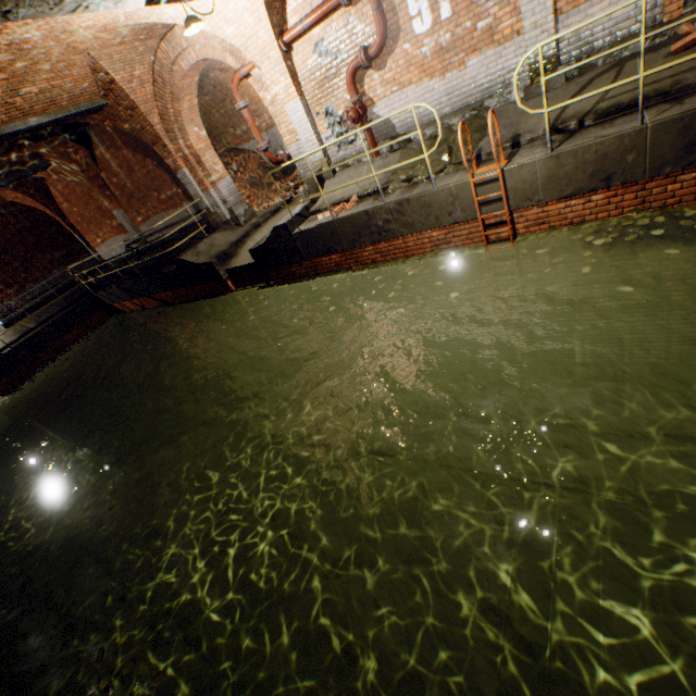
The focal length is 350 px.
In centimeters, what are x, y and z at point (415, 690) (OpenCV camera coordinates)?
(105, 528, 538)

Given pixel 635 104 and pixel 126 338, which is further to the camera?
pixel 126 338

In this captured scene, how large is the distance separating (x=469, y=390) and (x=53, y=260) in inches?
745

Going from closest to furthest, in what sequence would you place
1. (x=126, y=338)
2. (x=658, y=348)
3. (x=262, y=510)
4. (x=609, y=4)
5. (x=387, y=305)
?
(x=609, y=4) < (x=658, y=348) < (x=387, y=305) < (x=262, y=510) < (x=126, y=338)

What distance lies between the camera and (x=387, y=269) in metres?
7.69

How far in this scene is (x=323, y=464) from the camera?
30.6ft

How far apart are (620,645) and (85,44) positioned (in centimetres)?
1385

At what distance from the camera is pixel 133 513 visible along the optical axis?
1139 cm

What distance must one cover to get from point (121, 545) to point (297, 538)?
246 inches

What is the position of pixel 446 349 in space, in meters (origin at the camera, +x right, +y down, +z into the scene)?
(2.43, 0.04, 8.59)

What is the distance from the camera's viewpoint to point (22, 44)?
5934 millimetres

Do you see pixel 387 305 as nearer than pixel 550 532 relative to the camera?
No

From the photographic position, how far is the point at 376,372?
33.3 feet

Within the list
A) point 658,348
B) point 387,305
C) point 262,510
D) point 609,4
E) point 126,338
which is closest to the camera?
point 609,4

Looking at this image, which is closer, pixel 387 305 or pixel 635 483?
pixel 635 483

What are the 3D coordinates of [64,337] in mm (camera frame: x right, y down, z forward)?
(-11836, -432, 14539)

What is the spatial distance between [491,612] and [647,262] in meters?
6.12

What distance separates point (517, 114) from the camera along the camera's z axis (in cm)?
631

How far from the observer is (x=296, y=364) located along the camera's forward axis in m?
11.9

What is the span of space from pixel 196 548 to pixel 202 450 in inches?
142

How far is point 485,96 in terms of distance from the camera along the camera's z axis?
22.0 ft

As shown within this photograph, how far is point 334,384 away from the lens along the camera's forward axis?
35.6 feet

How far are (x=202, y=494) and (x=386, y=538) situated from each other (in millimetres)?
6191
